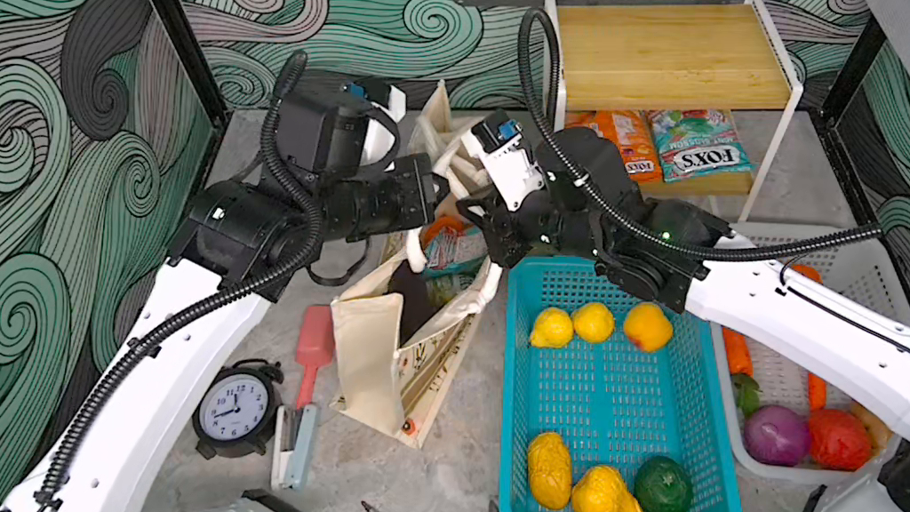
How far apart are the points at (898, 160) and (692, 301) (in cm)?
77.8
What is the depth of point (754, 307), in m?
0.484
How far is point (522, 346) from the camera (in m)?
0.905
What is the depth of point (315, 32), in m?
1.145
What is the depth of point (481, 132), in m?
0.607
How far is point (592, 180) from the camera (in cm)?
51.9
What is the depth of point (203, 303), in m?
0.415
